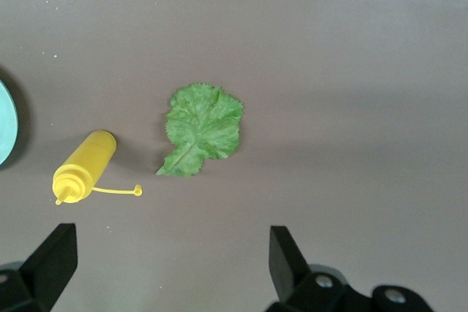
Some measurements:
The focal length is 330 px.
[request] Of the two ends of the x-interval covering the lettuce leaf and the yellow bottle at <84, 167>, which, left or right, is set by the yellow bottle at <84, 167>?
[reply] left
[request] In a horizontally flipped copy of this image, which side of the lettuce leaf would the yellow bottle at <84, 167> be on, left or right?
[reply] right
